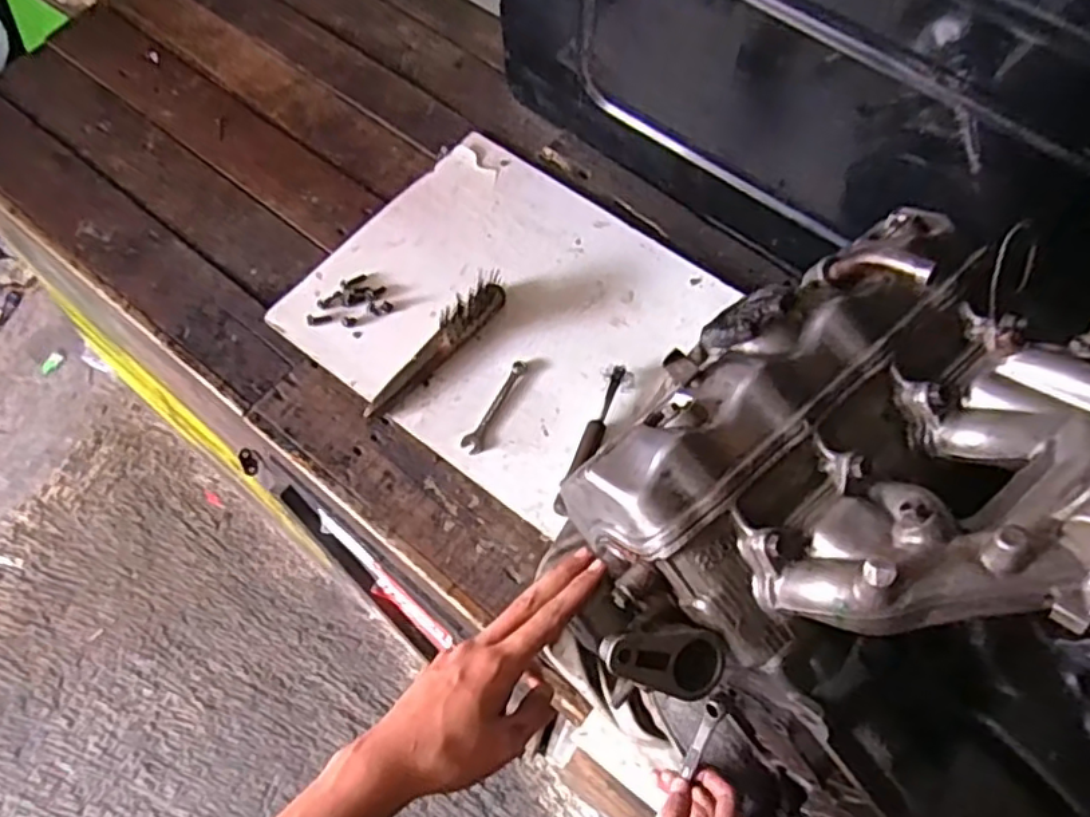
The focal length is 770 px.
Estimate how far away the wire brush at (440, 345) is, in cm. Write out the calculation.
Opposite edges: (365, 417), (499, 282)
Physical span across the line of sight ≈ 20.3 cm
Span in the image = √((499 - 365)² + (417 - 282)²) = 190 px
Depth = focal length × physical span / span in the image = 770 × 20.3 / 190 = 82.3 cm
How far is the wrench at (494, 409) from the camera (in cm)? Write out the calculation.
Opposite edges: (527, 363), (466, 451)
Physical span across the line of sight ≈ 11.3 cm
Span in the image = √((527 - 466)² + (451 - 363)²) = 107 px
Depth = focal length × physical span / span in the image = 770 × 11.3 / 107 = 81.3 cm
